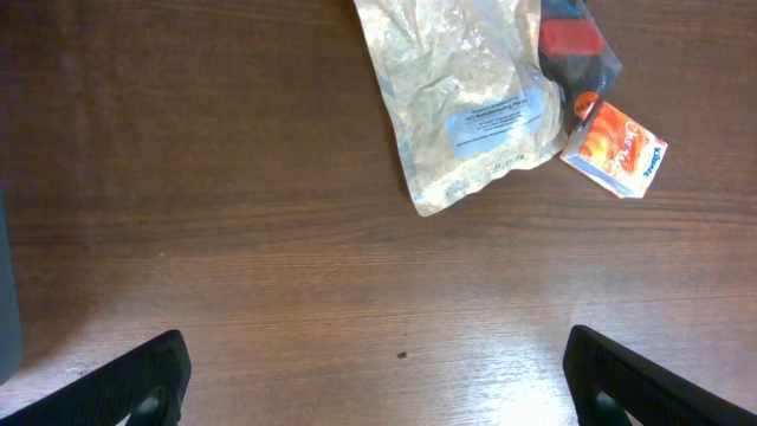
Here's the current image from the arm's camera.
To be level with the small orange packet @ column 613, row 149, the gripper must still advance 0.23 m.
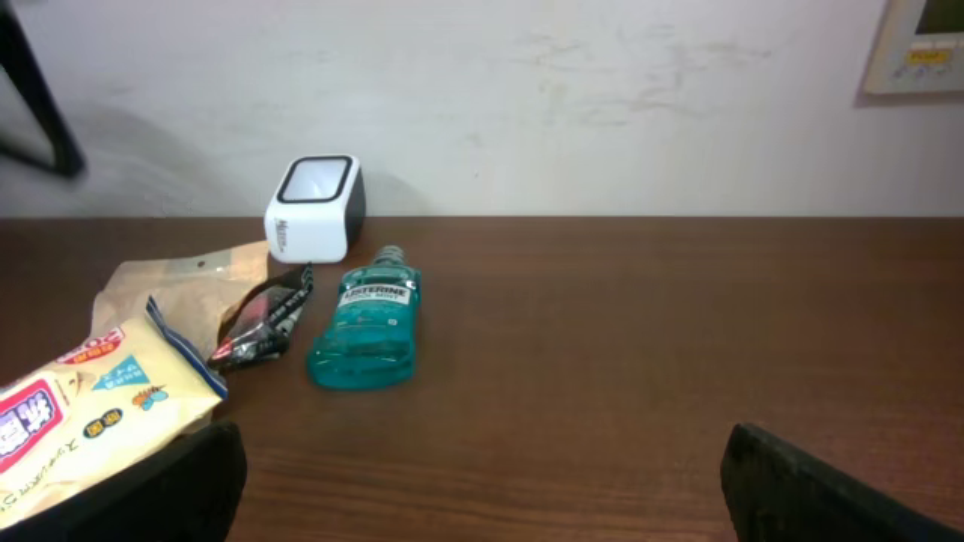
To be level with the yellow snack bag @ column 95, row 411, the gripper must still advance 0.15 m.
